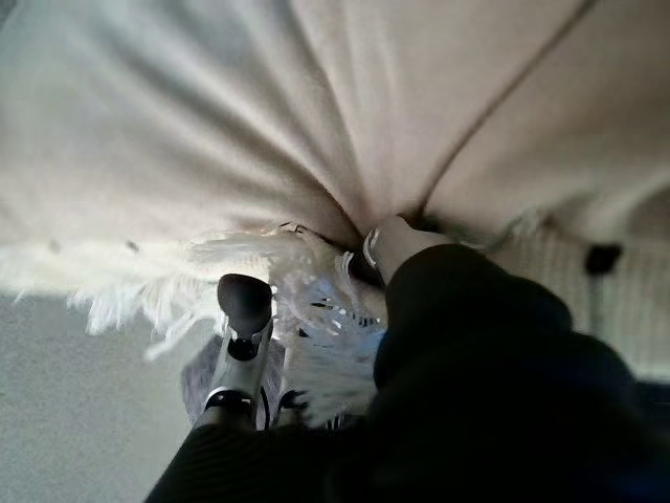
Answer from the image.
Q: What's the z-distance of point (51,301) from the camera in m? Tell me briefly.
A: Close to 0.433 meters.
